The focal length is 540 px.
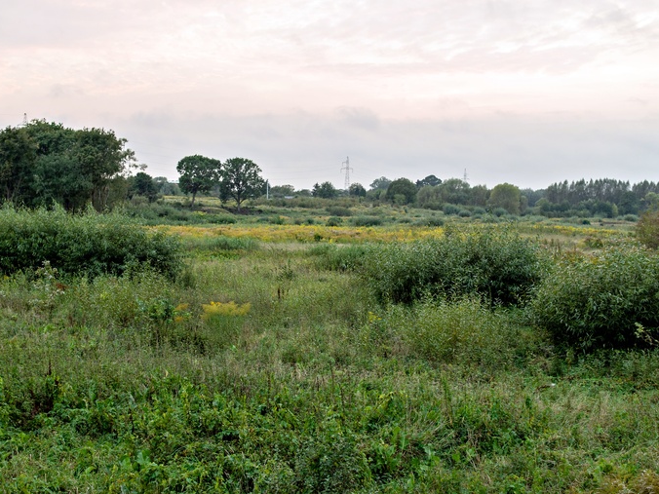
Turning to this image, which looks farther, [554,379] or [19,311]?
[19,311]

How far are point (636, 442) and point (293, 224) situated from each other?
1885 inches

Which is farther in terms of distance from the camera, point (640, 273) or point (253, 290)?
point (253, 290)

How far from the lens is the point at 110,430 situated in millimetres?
5755

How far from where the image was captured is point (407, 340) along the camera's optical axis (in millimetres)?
9102

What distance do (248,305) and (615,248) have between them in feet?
25.0

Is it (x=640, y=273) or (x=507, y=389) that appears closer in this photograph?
(x=507, y=389)

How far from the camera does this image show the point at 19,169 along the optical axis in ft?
140

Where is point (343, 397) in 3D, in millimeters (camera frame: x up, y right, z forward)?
(-1735, 161, 6233)

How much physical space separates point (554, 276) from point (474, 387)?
15.3 feet

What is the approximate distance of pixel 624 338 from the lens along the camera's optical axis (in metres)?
9.39

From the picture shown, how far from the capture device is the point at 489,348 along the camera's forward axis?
8758 mm

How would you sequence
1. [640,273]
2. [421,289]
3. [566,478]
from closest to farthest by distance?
[566,478]
[640,273]
[421,289]

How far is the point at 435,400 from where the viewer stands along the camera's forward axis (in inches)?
248

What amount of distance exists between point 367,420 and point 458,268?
8067mm

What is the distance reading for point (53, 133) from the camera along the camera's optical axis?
47206 mm

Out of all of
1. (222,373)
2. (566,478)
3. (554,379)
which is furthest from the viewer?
(554,379)

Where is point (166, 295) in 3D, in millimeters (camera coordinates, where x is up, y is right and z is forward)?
(-1056, -3536, 11540)

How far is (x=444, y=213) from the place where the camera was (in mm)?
74324

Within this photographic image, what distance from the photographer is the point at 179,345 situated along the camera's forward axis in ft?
28.8

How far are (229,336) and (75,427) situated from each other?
3890 millimetres

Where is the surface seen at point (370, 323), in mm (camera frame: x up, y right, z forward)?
(-1469, 796, 10435)

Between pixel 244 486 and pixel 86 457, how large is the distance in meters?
1.55
